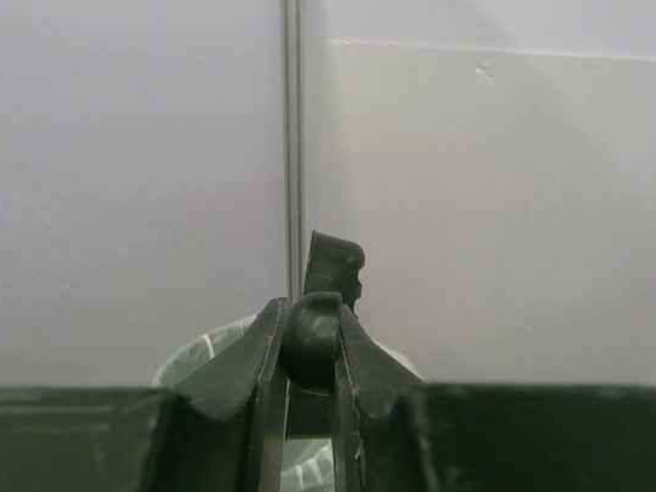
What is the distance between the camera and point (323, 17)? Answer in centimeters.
77.5

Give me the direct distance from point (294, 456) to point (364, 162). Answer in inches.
20.2

